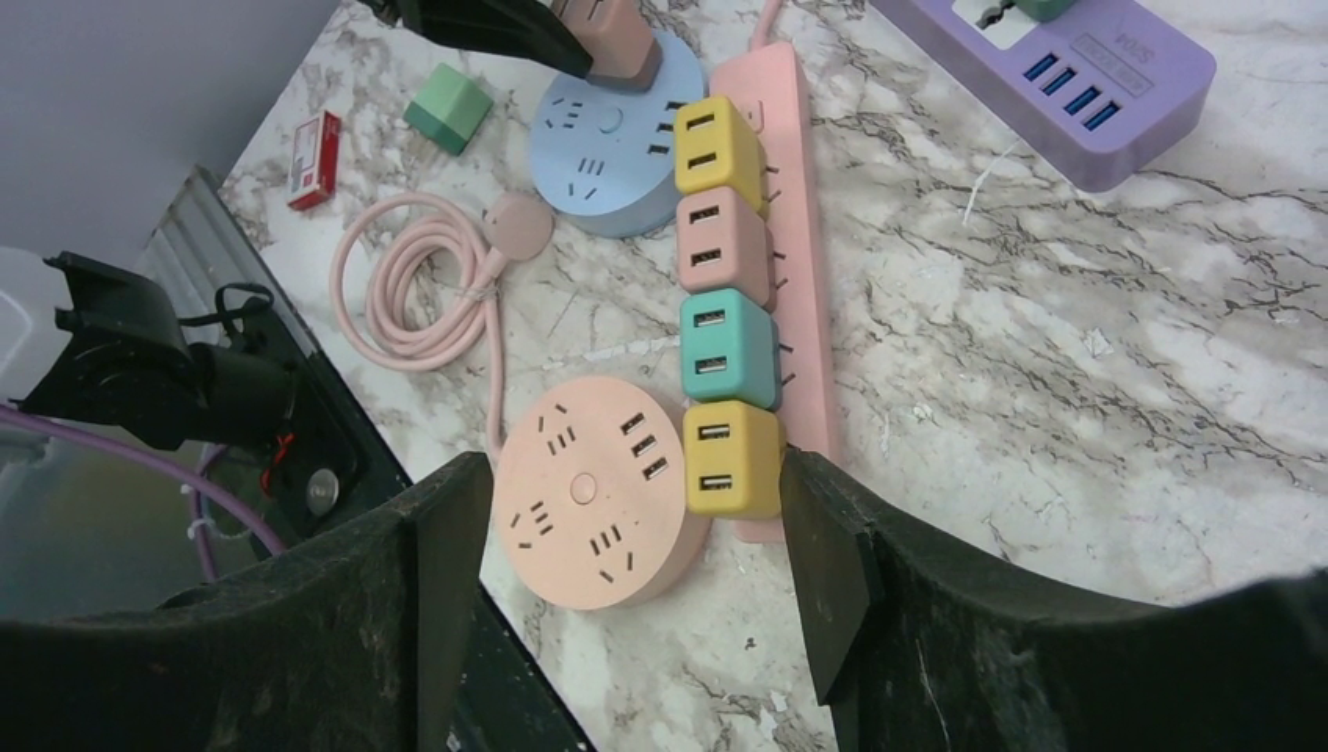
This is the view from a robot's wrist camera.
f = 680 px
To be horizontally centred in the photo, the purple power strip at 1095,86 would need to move left.
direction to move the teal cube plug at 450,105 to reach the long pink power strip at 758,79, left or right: right
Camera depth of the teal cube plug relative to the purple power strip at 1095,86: farther.
